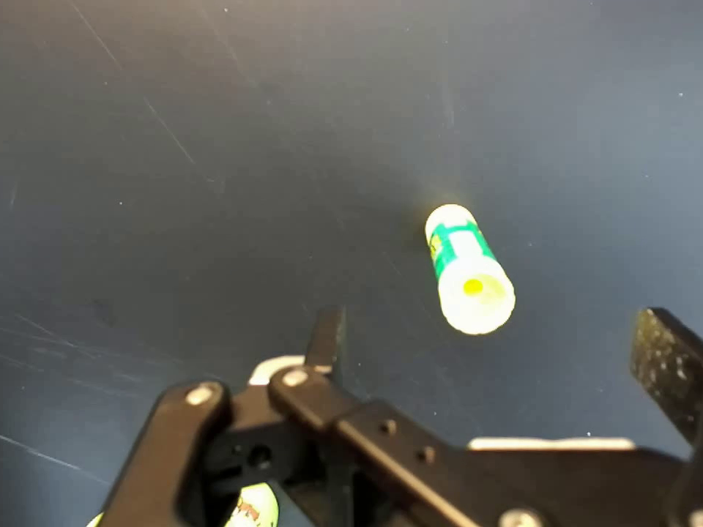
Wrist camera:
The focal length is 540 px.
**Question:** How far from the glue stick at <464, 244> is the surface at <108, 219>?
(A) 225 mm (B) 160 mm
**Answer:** (A)

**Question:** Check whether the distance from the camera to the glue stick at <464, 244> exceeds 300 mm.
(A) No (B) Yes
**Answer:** (A)

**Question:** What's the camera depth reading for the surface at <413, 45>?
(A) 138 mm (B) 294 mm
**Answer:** (B)

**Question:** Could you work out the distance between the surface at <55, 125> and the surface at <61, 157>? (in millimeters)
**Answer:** 18 mm.

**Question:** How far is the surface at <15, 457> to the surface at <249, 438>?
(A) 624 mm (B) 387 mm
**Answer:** (B)

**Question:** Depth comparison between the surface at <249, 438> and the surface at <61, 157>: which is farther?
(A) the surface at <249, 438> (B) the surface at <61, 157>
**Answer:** (B)

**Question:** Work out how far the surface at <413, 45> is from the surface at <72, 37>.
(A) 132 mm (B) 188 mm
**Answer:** (B)

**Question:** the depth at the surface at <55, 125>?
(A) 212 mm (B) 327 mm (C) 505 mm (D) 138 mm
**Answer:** (B)

